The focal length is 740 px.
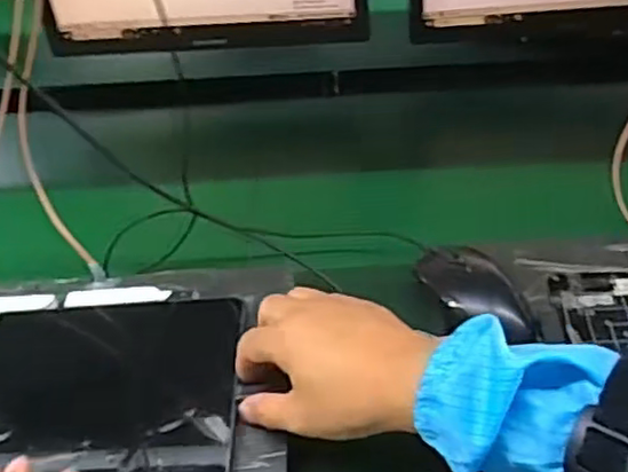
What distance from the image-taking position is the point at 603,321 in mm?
528

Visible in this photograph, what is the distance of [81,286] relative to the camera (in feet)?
2.004

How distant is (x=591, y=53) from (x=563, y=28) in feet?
0.139

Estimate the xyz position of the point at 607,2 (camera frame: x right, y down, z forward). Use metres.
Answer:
(0.327, -0.259, 0.784)

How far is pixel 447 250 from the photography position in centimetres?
55.4

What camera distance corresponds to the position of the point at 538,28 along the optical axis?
0.796 m

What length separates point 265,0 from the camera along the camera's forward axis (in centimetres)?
79.0

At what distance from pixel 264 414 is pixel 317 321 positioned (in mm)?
69

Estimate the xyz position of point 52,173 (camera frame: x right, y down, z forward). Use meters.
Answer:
(-0.327, -0.080, 0.947)

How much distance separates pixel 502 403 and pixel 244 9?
575mm

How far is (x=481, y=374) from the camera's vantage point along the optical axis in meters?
0.371

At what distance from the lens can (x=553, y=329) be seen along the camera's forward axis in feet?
1.703

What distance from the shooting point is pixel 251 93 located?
0.976 m

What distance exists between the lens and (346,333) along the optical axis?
1.462ft

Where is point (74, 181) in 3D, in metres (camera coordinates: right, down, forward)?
(-0.298, -0.070, 0.946)
